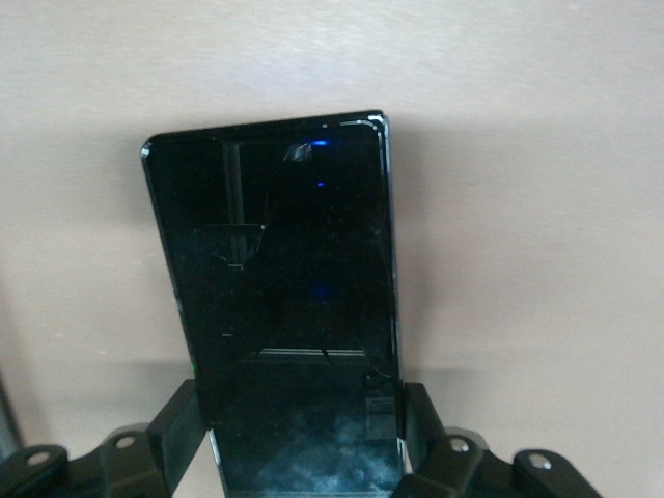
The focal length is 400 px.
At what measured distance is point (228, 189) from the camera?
0.352 feet

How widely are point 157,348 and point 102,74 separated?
0.306 feet

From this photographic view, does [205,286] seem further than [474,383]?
No

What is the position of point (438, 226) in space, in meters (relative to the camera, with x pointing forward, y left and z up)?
(0.131, -0.034, 0.008)

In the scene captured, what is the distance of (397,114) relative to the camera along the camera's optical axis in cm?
12.0

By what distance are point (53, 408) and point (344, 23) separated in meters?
0.177

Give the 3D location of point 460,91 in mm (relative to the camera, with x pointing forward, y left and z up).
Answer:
(117, -37, 47)

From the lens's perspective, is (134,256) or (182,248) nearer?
(182,248)

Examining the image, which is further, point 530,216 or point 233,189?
point 530,216

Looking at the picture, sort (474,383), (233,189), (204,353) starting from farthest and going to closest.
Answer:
(474,383) → (204,353) → (233,189)

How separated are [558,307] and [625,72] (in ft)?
0.249

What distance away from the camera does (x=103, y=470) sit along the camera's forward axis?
3.95 inches

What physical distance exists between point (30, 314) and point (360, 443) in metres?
0.126

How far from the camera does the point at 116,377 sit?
0.152 meters

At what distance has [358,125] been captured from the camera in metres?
0.100

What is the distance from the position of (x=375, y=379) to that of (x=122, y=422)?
10.7 centimetres

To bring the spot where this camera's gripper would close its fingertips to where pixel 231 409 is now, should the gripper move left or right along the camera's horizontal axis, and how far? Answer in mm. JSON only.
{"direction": "left", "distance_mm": 24}

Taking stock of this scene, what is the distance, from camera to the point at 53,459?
0.101m

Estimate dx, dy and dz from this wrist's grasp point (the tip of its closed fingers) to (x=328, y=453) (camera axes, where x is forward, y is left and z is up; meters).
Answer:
(-0.027, -0.009, -0.010)

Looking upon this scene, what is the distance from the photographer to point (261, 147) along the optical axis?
4.06 inches

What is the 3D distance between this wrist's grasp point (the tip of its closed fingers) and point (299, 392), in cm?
3.6

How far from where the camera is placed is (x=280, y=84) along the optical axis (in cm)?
11.7

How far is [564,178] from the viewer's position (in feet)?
0.410

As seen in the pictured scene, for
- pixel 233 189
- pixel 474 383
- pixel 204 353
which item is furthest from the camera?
pixel 474 383

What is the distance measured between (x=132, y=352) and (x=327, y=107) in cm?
11.2

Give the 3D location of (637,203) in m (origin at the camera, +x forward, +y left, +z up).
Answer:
(0.127, -0.097, 0.015)

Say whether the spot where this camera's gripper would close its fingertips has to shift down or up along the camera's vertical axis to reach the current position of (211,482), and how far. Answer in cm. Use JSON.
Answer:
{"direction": "down", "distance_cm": 3.9}
